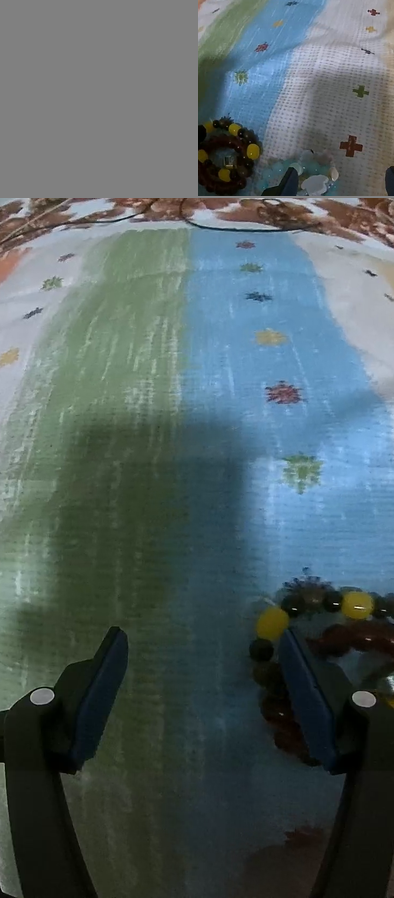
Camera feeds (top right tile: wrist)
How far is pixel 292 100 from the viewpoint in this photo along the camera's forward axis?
192mm

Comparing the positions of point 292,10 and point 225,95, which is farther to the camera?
point 292,10

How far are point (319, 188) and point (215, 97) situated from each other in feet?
0.556

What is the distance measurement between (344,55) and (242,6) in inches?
10.27

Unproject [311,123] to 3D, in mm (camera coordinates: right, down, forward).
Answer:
(14, 23, 174)

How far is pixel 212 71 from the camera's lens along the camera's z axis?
0.253 metres

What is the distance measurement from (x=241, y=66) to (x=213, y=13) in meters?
0.230

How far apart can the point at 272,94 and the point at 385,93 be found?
0.388ft

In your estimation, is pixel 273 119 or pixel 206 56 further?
pixel 206 56

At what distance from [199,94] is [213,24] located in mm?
177

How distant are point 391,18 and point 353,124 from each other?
0.631 feet

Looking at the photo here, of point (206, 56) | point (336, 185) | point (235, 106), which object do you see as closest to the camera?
point (336, 185)

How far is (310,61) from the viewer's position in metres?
0.212

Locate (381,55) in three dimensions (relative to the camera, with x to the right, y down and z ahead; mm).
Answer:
(97, -53, 198)

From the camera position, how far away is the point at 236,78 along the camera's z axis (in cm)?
23.1

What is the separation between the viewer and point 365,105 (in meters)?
0.170

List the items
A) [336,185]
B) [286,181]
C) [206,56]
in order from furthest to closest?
[206,56] > [336,185] > [286,181]

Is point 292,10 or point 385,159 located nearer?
point 385,159

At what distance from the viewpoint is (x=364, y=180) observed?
0.135 m

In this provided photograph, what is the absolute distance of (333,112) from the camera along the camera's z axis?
17.4 cm

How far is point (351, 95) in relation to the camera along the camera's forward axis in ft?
0.588

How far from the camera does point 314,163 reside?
148mm

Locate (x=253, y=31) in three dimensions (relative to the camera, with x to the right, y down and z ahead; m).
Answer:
(-0.072, -0.106, 0.282)
